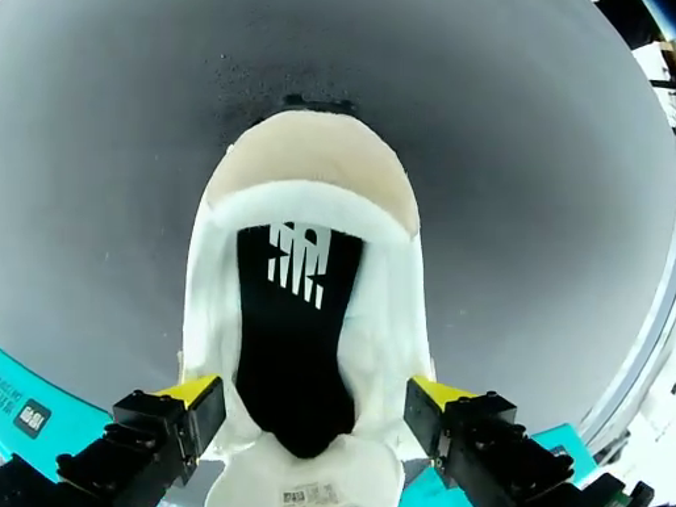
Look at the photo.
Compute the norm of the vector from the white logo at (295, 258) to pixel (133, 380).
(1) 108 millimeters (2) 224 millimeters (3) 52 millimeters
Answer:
2
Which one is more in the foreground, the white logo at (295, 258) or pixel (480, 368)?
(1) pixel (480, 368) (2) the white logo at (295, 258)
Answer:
2
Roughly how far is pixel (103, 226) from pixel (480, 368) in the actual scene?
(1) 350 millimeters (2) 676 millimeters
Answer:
1
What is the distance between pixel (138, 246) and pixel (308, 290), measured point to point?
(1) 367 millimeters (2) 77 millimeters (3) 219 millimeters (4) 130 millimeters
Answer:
4
